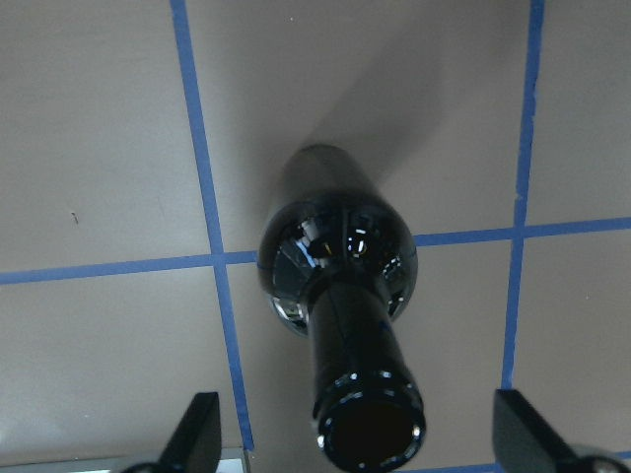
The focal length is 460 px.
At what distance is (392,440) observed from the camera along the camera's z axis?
0.374 ft

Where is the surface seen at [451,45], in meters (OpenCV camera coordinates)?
(0.090, -0.131, 0.314)

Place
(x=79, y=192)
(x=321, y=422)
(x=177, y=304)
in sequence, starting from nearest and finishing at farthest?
(x=321, y=422), (x=79, y=192), (x=177, y=304)

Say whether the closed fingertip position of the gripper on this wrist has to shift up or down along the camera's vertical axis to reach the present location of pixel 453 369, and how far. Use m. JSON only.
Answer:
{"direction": "down", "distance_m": 0.060}

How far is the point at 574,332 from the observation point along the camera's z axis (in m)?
0.397

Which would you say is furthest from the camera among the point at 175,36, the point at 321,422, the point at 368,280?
the point at 175,36

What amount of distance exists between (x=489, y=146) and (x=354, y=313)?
243 millimetres

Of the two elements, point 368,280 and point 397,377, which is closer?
point 397,377

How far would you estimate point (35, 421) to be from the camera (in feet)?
1.330

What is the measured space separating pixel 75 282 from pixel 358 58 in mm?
276

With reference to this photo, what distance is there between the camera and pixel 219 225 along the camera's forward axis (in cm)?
35.0

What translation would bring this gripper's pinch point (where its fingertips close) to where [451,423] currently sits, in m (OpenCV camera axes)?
(0.111, 0.117, 0.265)

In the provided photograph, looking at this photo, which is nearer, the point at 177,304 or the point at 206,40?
the point at 206,40

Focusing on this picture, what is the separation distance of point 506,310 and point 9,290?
1.334 ft

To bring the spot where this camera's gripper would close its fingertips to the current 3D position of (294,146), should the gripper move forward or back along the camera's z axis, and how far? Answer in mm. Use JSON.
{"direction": "forward", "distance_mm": 172}

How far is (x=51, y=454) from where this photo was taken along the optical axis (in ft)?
1.373

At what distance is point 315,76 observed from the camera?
317mm

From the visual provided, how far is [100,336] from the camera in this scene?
379 mm

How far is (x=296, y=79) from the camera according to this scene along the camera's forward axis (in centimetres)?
31.7

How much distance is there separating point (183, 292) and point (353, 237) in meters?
0.226

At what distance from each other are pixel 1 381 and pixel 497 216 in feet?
1.436

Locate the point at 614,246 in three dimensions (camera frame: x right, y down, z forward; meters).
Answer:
(0.240, 0.009, 0.371)

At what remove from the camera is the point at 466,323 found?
1.277 ft

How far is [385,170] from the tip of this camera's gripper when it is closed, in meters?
0.214

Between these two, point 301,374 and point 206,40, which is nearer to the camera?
point 206,40

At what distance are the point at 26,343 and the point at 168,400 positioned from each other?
126 mm

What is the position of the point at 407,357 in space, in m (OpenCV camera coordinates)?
(0.077, 0.106, 0.399)
